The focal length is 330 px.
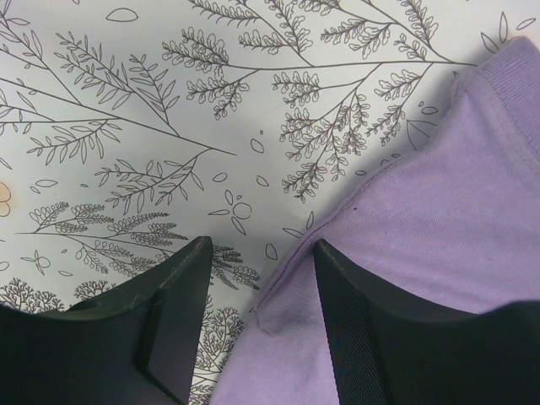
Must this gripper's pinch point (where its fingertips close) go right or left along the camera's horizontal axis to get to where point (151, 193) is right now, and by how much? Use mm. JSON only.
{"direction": "left", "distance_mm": 47}

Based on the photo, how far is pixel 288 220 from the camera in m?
0.149

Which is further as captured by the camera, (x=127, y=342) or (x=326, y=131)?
(x=326, y=131)

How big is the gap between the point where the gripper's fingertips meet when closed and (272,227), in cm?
1.0

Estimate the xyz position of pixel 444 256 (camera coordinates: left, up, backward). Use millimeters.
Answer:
(-85, -24, -154)

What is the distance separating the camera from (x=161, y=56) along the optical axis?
0.125 metres

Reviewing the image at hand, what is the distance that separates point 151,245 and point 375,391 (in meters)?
0.113

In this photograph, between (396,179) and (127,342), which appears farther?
(396,179)

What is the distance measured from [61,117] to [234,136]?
70 mm

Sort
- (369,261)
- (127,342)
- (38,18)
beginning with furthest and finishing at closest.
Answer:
(369,261) > (38,18) > (127,342)

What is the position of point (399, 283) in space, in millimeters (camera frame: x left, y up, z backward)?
(-66, -38, -161)

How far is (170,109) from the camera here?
0.132 m

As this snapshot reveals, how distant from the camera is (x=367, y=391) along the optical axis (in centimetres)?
7.4

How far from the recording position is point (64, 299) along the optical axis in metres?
0.160

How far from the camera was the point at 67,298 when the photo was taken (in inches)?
6.31

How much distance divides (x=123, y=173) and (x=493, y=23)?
0.157 m

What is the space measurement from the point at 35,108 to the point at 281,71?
0.326ft

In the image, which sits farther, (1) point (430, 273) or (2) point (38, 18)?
(1) point (430, 273)

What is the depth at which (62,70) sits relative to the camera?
12.6cm

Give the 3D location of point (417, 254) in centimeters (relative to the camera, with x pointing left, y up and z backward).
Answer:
(-7.2, -2.3, -15.4)

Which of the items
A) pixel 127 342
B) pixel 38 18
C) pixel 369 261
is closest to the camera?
pixel 127 342

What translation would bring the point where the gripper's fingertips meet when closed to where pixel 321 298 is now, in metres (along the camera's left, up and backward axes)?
(-0.024, -0.017, 0.023)

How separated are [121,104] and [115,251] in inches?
2.60

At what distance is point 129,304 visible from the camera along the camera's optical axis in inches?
2.94

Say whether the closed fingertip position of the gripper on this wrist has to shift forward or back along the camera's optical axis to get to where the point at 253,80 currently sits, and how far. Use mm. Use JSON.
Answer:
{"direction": "back", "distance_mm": 20}

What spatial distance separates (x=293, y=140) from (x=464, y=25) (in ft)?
0.253

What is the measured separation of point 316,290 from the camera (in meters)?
0.157
